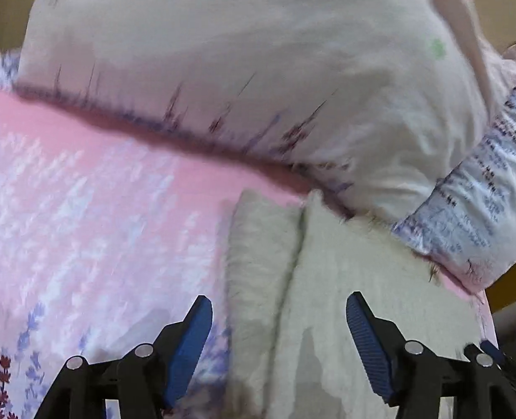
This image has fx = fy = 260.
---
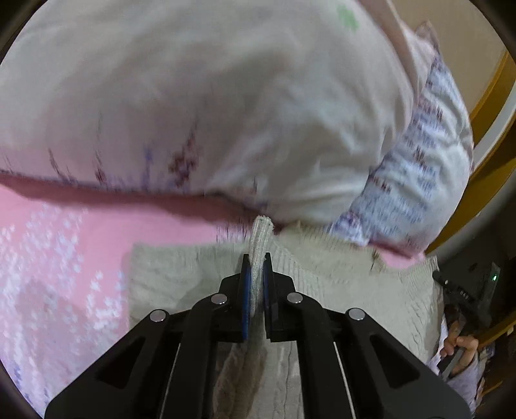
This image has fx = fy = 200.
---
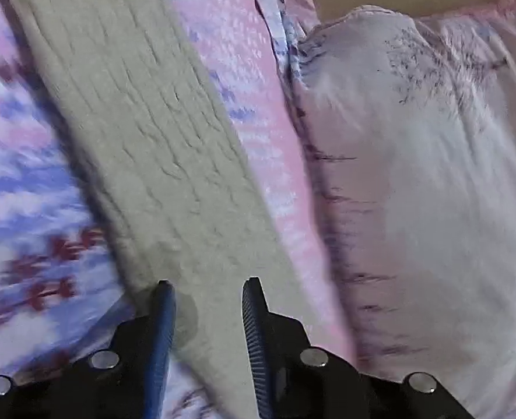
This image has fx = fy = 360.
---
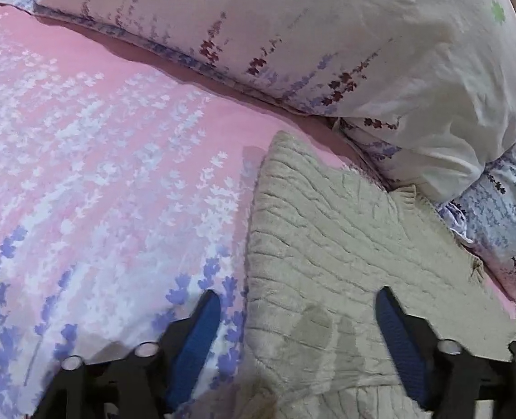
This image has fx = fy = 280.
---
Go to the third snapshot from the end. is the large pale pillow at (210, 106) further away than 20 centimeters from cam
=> No
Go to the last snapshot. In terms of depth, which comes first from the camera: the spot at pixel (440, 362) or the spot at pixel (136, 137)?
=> The spot at pixel (440, 362)
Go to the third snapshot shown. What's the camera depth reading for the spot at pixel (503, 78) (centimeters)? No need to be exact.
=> Roughly 28 centimeters
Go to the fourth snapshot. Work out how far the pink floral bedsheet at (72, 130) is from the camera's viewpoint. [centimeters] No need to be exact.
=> Roughly 13 centimeters
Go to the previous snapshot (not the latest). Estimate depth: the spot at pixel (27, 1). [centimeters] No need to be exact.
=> Roughly 7 centimeters
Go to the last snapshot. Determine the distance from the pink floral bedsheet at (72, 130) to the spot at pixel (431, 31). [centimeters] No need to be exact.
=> Roughly 24 centimeters
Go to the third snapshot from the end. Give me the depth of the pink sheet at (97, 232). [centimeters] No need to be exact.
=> Roughly 12 centimeters
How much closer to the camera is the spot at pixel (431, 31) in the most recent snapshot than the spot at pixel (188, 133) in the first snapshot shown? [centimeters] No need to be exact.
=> 8 centimeters
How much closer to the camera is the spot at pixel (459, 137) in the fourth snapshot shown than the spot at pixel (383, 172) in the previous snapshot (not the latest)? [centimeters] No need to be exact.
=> 8 centimeters
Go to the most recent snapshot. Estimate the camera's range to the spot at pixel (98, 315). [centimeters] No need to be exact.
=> Roughly 10 centimeters
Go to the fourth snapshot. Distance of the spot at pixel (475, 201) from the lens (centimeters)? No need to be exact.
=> Roughly 30 centimeters
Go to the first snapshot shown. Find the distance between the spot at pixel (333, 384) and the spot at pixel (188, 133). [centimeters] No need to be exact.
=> Roughly 23 centimeters
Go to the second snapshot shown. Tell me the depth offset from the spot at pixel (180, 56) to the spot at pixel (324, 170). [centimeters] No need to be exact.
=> Roughly 9 centimeters
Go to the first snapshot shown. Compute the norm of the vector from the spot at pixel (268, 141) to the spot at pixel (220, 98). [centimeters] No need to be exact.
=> Roughly 6 centimeters
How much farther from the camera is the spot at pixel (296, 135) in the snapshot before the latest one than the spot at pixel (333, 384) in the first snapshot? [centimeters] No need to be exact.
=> 15 centimeters
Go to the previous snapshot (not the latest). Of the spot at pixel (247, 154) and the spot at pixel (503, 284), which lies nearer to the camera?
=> The spot at pixel (247, 154)
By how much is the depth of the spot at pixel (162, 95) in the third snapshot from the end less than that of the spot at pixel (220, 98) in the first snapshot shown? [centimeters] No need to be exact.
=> 10 centimeters
